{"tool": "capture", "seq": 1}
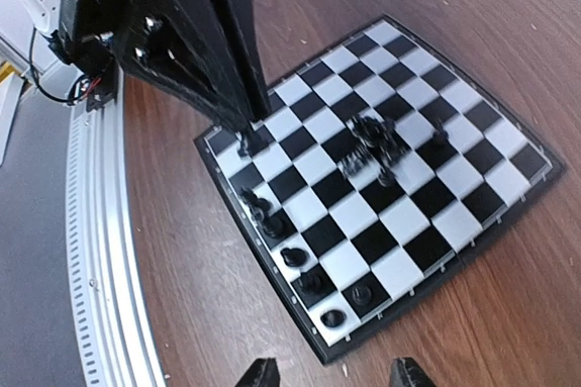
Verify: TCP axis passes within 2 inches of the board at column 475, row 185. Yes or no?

no

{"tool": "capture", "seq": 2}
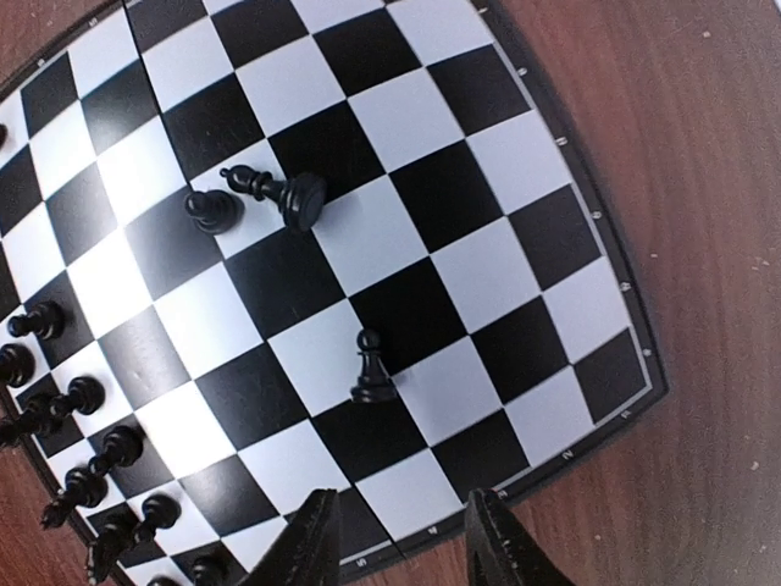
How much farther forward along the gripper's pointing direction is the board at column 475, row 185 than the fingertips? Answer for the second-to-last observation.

7.8 inches

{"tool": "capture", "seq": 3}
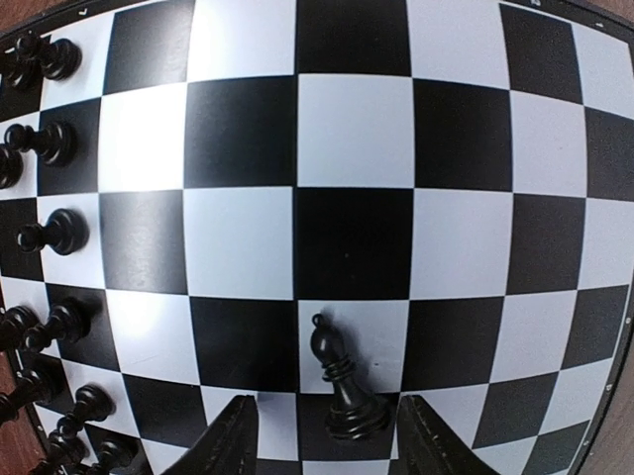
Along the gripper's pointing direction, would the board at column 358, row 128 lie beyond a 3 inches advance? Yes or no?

no

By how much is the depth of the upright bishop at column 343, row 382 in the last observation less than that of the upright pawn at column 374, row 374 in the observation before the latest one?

1.8 inches

